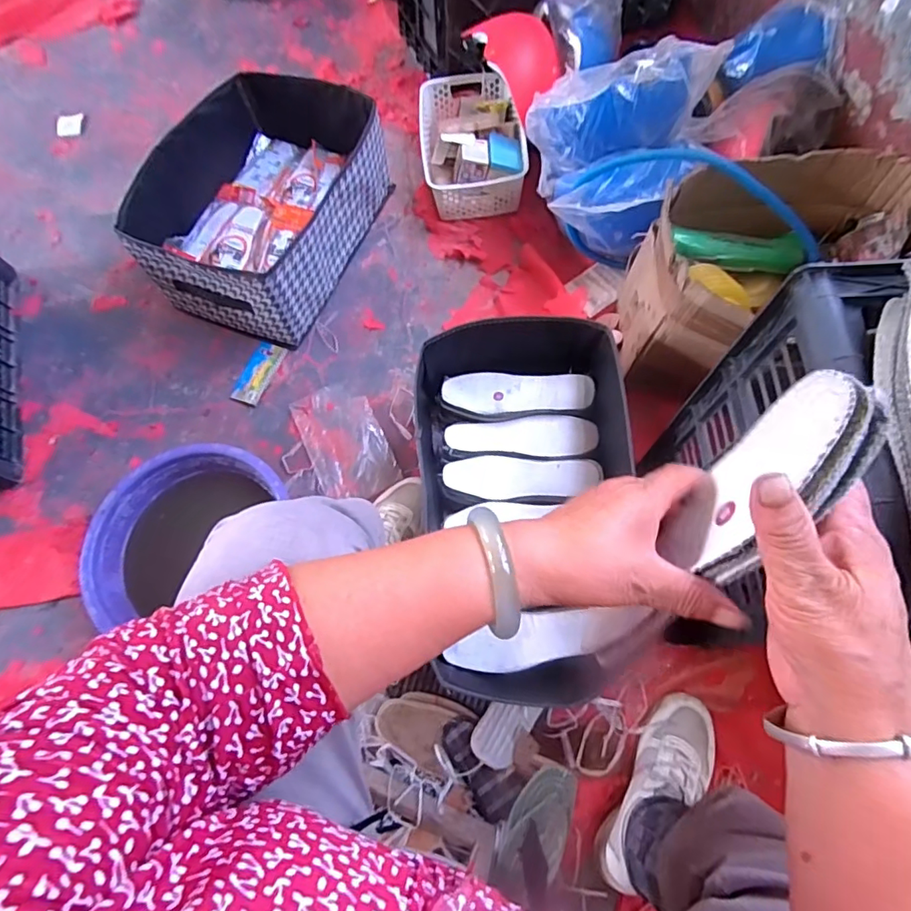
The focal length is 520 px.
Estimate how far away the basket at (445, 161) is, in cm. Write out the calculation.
Edge pixels: (473, 73), (473, 219)
Real span ≈ 29.4 cm
Span in the image = 219 - 73 = 146 px
Depth = focal length · real span / span in the image = 520 · 29.4 / 146 = 104.7 cm
